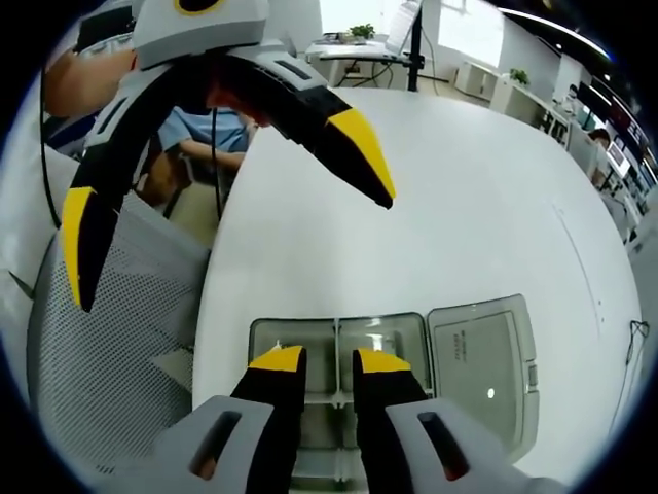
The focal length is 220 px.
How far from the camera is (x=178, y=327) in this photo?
17.6 cm

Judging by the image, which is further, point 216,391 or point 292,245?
point 292,245

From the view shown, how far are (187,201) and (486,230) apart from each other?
1764 millimetres

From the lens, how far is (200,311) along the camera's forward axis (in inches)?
7.29

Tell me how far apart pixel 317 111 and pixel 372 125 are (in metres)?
0.333

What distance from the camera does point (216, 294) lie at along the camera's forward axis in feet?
0.638

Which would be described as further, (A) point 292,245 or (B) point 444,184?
(B) point 444,184

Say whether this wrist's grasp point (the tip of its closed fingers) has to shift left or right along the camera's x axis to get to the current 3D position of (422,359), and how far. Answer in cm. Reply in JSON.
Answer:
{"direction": "right", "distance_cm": 5.9}

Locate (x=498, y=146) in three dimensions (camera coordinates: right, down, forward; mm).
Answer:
(376, -235, 334)

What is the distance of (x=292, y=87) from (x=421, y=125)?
38.6 centimetres

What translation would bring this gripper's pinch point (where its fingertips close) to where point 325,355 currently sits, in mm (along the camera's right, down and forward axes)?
(-7, 21, 35)

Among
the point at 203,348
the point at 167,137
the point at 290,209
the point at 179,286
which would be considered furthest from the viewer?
the point at 167,137

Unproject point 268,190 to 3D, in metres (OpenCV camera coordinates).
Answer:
(-0.079, -0.079, 0.266)

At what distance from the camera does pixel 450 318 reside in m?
0.139

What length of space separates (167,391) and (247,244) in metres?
0.186

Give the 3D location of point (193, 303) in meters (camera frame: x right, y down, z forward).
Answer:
(-0.146, 0.055, 0.197)

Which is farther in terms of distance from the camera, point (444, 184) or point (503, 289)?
point (444, 184)

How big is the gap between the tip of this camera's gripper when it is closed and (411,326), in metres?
0.053

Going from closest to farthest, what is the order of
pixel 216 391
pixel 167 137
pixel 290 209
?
pixel 216 391 → pixel 290 209 → pixel 167 137

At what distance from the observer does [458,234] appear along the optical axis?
0.217 m

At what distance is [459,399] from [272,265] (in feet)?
0.668

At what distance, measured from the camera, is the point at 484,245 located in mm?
207

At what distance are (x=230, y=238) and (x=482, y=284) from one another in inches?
11.02

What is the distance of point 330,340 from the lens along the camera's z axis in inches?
6.59

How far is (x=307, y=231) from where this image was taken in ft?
0.749

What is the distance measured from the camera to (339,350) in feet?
0.533

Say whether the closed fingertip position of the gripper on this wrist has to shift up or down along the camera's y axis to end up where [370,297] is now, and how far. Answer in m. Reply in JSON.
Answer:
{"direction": "up", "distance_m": 0.021}
